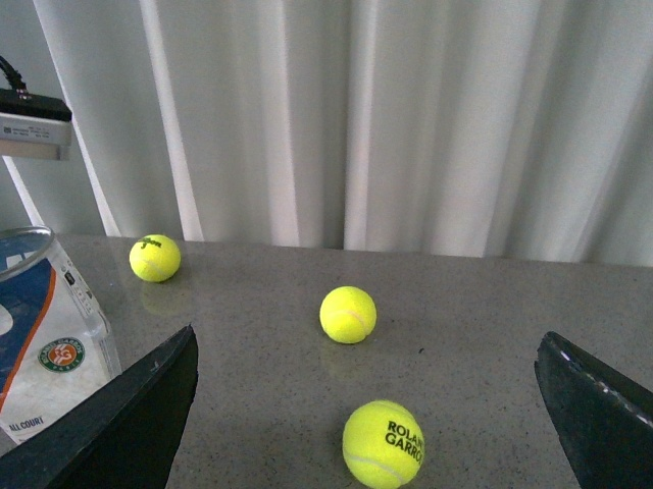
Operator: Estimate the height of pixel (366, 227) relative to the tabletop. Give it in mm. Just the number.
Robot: 49
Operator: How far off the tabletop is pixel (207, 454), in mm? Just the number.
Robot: 0
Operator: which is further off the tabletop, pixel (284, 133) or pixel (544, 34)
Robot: pixel (544, 34)
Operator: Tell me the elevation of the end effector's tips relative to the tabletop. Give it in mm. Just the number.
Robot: 277
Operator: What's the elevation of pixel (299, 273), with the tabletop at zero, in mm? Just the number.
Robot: 0
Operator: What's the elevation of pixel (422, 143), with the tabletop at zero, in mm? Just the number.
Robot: 184
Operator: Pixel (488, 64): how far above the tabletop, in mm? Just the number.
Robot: 299
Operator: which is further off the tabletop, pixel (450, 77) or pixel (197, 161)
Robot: pixel (450, 77)
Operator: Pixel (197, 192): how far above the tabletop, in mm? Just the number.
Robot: 99
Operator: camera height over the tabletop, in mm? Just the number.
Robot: 346
